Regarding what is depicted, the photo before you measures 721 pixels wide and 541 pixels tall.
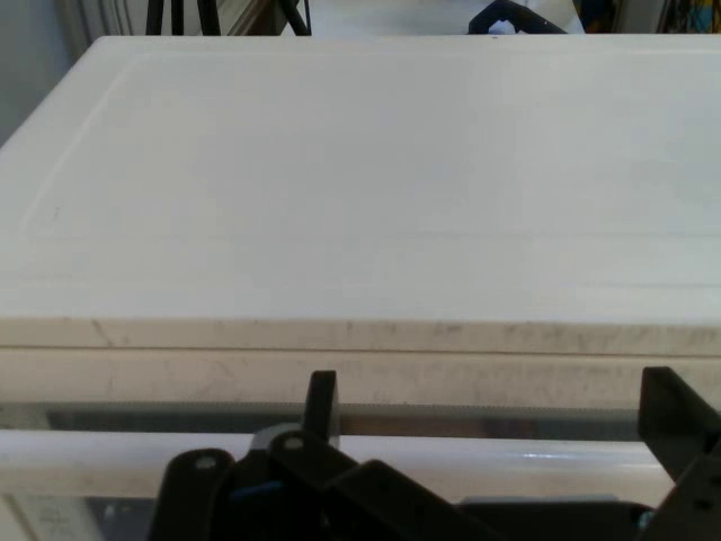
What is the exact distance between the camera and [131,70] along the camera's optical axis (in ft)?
1.481

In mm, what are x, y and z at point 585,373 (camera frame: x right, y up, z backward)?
(90, -42, -276)

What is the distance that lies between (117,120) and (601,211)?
0.270m

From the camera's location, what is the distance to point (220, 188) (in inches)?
13.31

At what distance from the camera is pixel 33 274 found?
0.945ft

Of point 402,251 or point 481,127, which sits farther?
point 481,127

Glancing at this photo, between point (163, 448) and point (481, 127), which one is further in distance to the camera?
point (481, 127)

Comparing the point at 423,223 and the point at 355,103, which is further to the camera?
the point at 355,103

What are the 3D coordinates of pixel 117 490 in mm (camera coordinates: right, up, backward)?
(-90, -81, -253)

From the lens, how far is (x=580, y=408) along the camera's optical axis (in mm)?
287

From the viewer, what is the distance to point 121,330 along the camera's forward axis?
270mm

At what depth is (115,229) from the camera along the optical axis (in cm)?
31.2

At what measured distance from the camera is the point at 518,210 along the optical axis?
31.8 cm

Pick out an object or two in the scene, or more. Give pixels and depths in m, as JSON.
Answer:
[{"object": "handle bar", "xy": [518, 459], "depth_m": 0.246}]

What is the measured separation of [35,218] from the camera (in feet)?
1.050

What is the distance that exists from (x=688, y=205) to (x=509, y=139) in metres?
0.098

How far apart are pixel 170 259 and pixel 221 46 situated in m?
0.238

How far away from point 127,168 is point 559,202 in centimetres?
21.7
